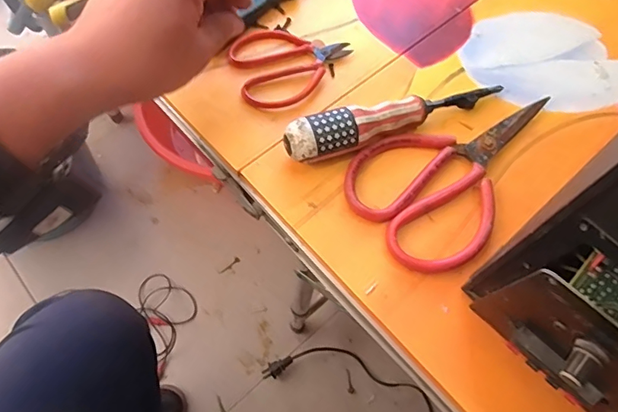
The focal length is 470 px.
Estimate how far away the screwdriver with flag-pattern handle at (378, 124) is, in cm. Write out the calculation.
Edge pixels: (284, 146), (503, 87)
Physical size ≈ 17.6 cm
Size in pixels = √((503 - 284)² + (146 - 87)²) = 227 px
Distance from the camera = focal length × physical size / size in pixels = 470 × 17.6 / 227 = 36.4 cm
